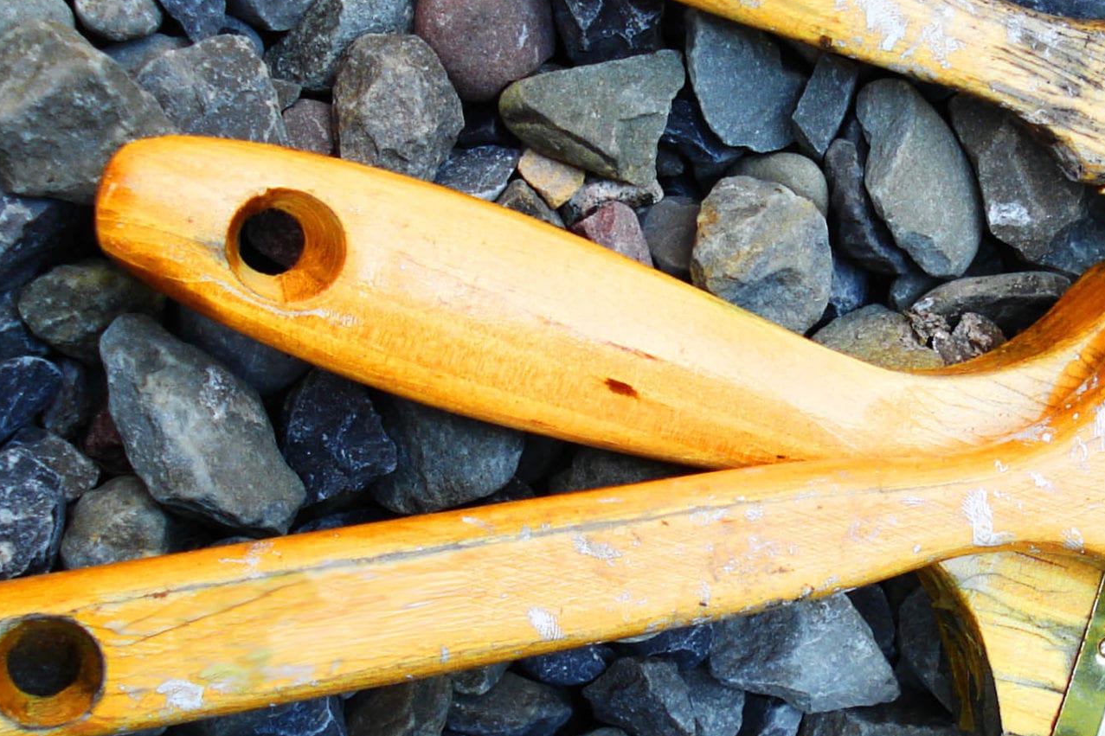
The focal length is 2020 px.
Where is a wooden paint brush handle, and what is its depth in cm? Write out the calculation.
Position in the image: (550, 314)
Opposite edges: (98, 216), (1037, 412)
Span in pixels = sqrt((1037 - 98)^2 + (412 - 216)^2) = 959 px
True span: about 13.0 cm
Distance from the camera = focal length * true span / span in pixels = 2020 * 13.0 / 959 = 27.4 cm
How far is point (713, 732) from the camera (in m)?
0.313
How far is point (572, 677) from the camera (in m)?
0.309
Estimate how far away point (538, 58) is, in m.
0.309
